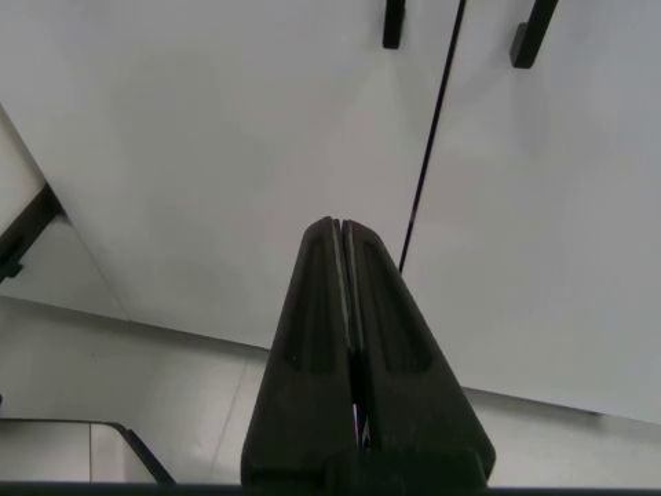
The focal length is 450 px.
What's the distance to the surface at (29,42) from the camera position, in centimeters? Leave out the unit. 35.9
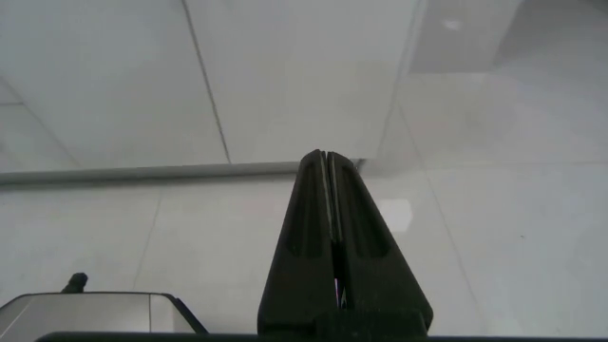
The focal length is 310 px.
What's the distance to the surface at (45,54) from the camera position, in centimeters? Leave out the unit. 57.9
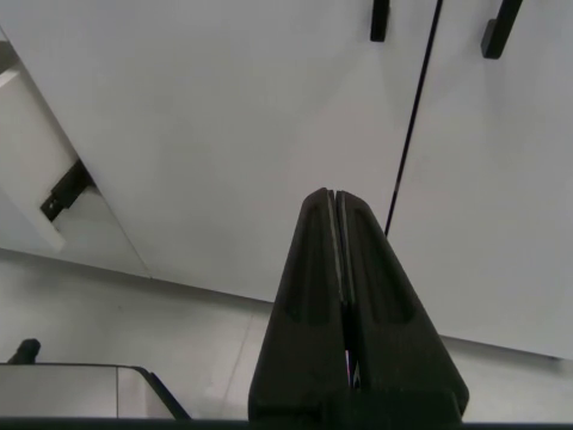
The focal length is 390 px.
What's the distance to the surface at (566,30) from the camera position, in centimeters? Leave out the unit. 28.5
